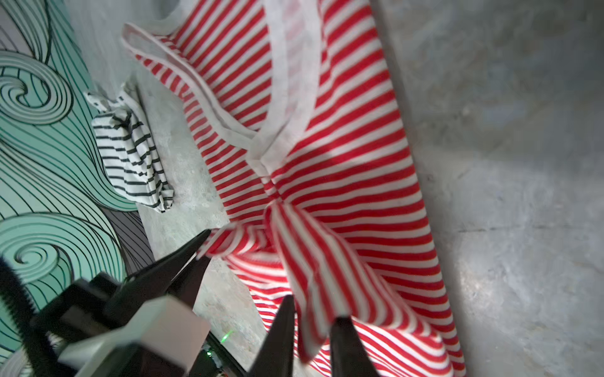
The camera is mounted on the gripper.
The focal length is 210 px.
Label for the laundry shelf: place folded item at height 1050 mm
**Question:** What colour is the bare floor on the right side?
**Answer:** Grey

**Question:** As viewed from the wrist camera, by how much is the spot at 287,82 above or below the gripper's line (centimetres)?
**Answer:** 8.3 up

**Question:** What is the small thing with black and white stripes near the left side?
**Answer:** It is a crumpled or folded piece of cloth.

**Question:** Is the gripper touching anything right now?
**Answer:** Yes, it is touching a bunched-up part of a red-and-white striped cloth.

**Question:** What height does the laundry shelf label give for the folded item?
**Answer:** The label gives a height of 1050 mm.

